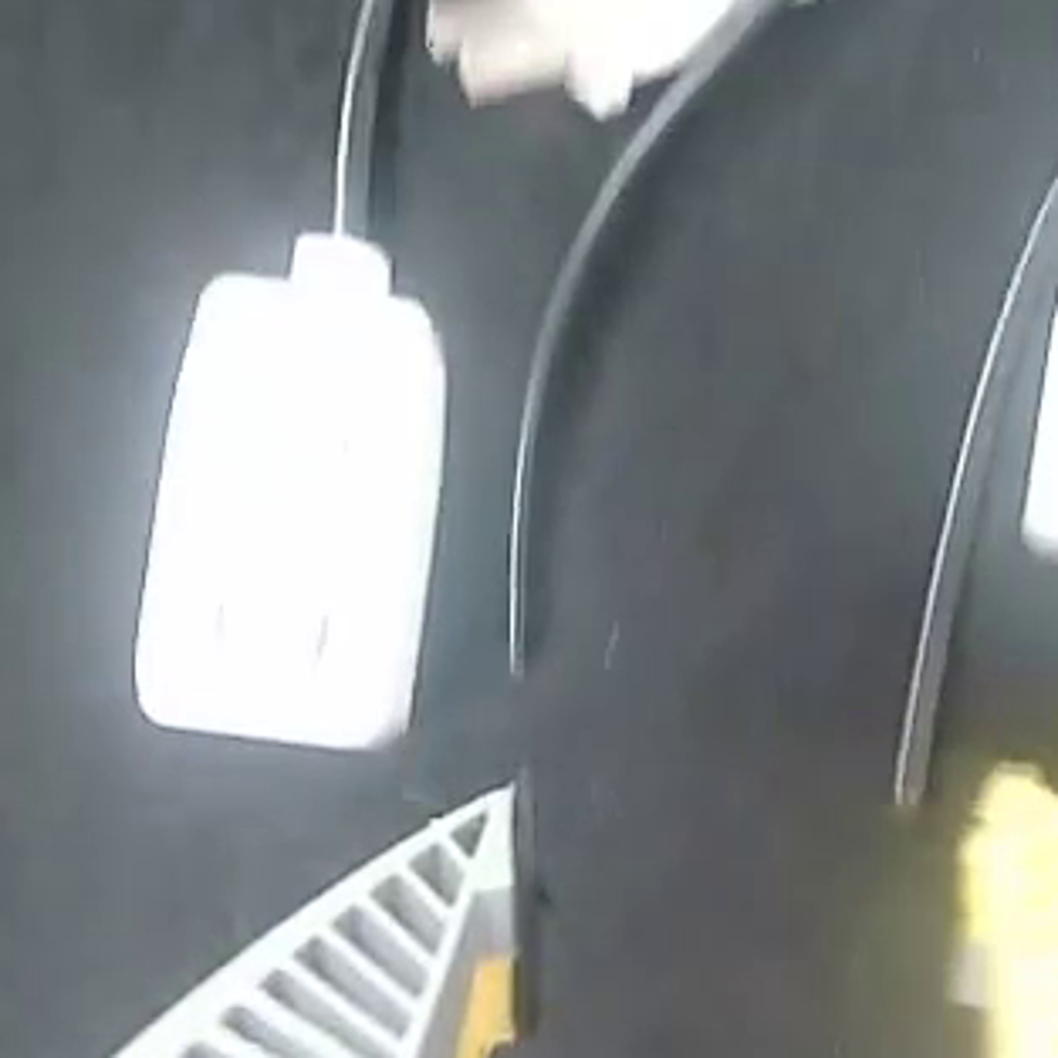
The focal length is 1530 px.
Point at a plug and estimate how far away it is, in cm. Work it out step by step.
Pixel: (302, 447)
Edge pixels: (266, 737), (330, 237)
Size in pixels = sqrt((330 - 266)**2 + (737 - 237)**2) = 504 px
True size ~ 6.2 cm
Distance = focal length * true size / size in pixels = 1530 * 6.2 / 504 = 18.8 cm
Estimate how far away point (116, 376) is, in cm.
19.2
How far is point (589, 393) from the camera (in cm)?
19.3
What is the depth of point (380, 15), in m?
0.19
